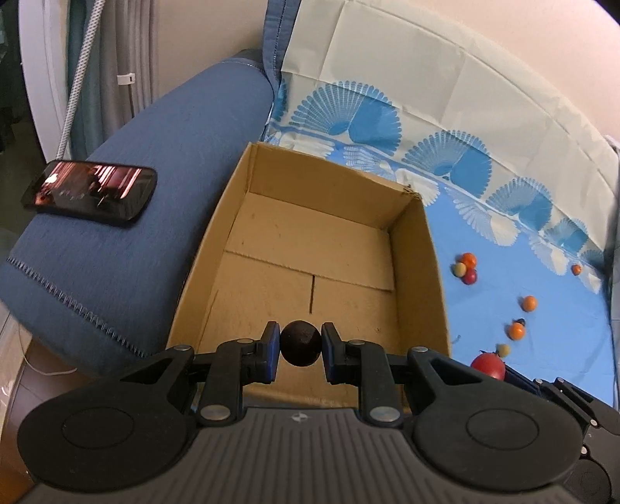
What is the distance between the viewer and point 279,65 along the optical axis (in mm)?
548

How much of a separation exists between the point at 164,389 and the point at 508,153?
2.810ft

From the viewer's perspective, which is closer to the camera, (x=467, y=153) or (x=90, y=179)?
(x=90, y=179)

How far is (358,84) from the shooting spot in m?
0.558

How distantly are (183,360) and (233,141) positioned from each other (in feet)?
1.302

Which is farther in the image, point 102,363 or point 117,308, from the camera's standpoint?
point 117,308

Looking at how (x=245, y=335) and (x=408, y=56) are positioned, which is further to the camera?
(x=408, y=56)

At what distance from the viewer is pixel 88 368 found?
17.8cm

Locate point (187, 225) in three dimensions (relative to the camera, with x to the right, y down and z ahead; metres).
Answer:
(-0.129, -0.039, 0.306)

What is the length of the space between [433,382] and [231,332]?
293mm

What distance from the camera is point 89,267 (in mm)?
204

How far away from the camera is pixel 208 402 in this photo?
0.208 feet

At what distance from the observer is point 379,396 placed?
67 millimetres

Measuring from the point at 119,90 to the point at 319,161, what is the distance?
1.974 ft

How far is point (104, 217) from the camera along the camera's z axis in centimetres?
22.1

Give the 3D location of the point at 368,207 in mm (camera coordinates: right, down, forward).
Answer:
(110, -87, 469)

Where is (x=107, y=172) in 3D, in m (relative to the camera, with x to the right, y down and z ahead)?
(-0.207, -0.093, 0.245)

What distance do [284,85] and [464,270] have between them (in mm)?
560

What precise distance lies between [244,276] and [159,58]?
2.851 ft

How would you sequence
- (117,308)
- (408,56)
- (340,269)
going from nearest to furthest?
(117,308) → (340,269) → (408,56)

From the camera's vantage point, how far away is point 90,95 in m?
0.499

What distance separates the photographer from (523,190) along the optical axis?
644mm

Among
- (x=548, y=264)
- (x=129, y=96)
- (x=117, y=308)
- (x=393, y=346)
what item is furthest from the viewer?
(x=548, y=264)
